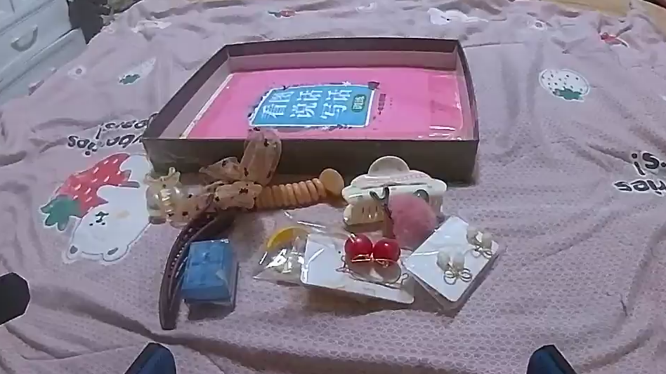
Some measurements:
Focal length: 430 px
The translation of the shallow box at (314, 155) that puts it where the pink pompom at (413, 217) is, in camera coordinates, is 7.1 cm right, 5.3 cm down and 6.9 cm back.
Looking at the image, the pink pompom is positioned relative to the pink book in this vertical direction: down.
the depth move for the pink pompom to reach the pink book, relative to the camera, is farther
